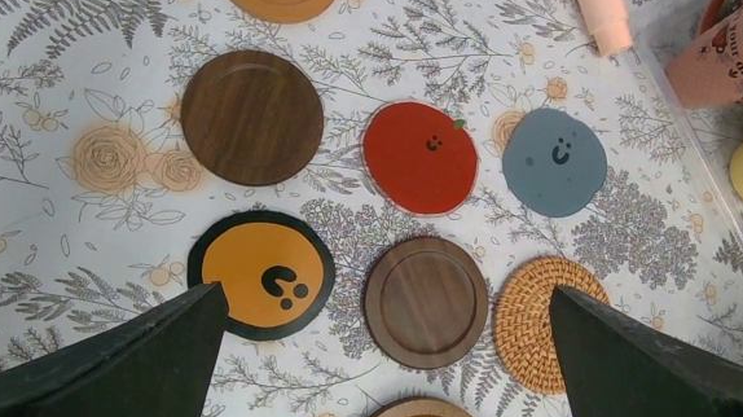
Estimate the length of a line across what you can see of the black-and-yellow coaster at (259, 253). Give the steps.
Actual size ≈ 8.5 cm
Edges: (219, 221), (308, 322)
Apparent size = √((308 - 219)² + (322 - 221)²) = 135 px
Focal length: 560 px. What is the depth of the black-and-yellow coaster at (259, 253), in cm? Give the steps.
Distance from the camera = focal length × actual size / apparent size = 560 × 8.5 / 135 = 35.3 cm
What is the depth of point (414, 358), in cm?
37.2
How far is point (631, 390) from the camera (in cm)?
9.9
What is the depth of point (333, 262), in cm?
36.7
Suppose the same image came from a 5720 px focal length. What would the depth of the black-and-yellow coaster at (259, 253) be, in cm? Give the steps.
Distance from the camera = focal length × actual size / apparent size = 5720 × 8.5 / 135 = 360.1 cm
